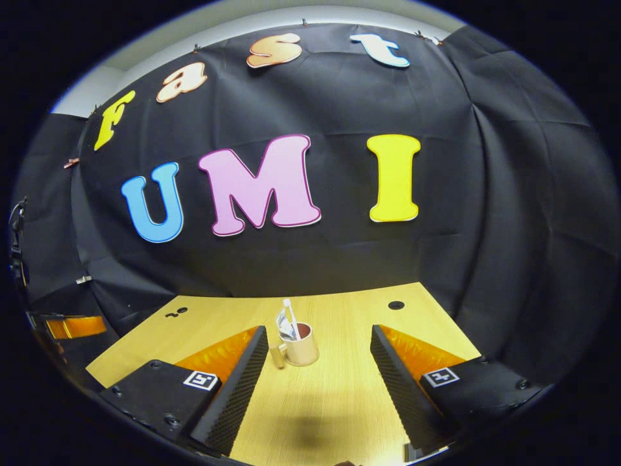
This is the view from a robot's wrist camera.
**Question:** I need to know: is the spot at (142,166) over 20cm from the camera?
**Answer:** Yep.

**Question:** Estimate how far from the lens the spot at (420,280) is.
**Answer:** Close to 70.2cm.

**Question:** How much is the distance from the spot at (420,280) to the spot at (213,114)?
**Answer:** Around 100.4cm.

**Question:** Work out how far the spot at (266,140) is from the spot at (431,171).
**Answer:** 53.5cm or so.

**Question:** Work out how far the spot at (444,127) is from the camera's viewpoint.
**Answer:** 52.9cm or so.

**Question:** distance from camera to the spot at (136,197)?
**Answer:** The camera is 58.5cm from the spot at (136,197).

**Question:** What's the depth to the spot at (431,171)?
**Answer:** 57.5cm, roughly.

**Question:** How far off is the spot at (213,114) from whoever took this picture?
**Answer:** It's 53.5cm away.

